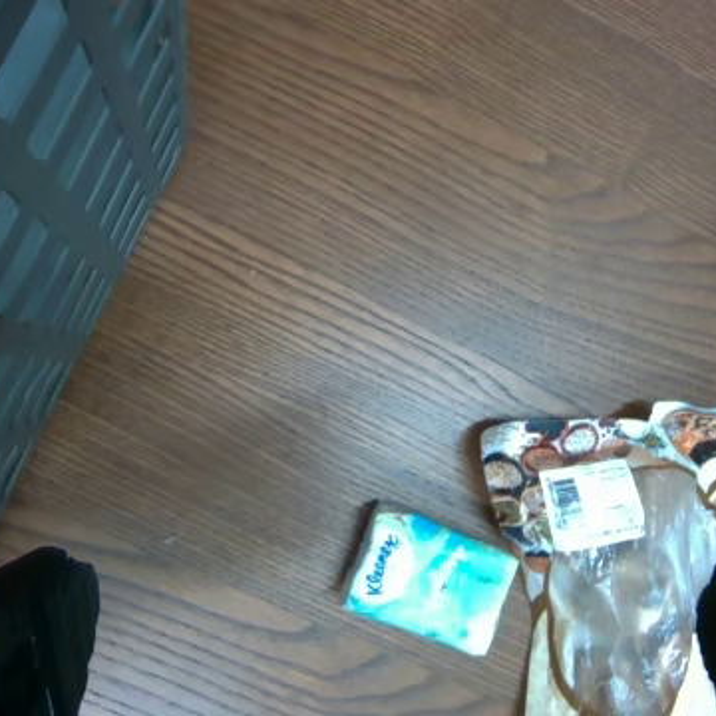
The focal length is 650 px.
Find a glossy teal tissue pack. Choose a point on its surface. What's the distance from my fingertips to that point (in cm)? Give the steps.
Where the fingertips would meet: pixel (383, 588), depth ≈ 9.5 cm
Glossy teal tissue pack: pixel (430, 577), depth ≈ 30.9 cm
Forward = object depth - fingertip depth = 30.9 - 9.5 = 21.4 cm
Right of the fingertips ≈ 2.0 cm
Down from the fingertips ≈ 7.1 cm
Distance = √(forward² + right² + down²) = √(21.4² + 2.0² + 7.1²) = 22.6 cm
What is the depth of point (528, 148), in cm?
36.4
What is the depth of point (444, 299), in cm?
35.0
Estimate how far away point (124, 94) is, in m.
0.200
